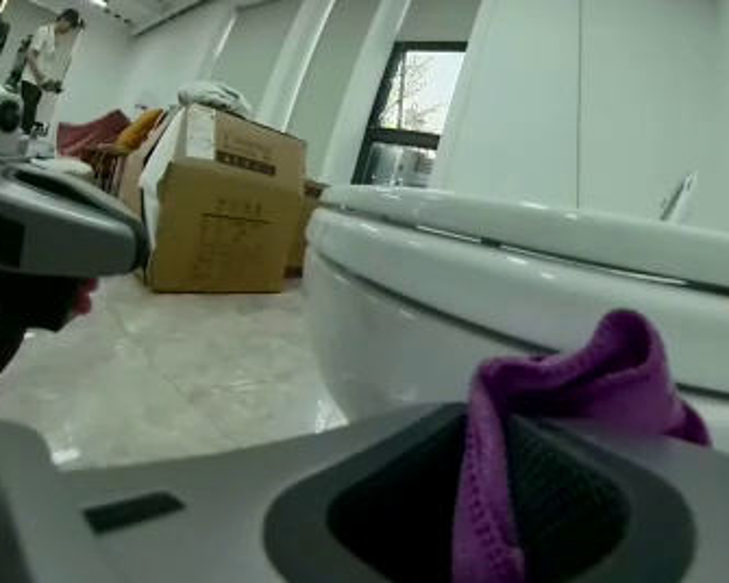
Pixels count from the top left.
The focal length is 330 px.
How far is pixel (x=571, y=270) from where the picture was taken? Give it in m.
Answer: 0.096 m
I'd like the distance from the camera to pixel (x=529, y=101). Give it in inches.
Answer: 57.9 in
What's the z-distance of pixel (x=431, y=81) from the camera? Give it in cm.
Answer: 208.2 cm
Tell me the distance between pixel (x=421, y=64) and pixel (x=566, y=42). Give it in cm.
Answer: 114.1 cm
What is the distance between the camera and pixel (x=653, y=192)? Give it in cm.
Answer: 112.4 cm
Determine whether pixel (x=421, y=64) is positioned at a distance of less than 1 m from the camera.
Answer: nope
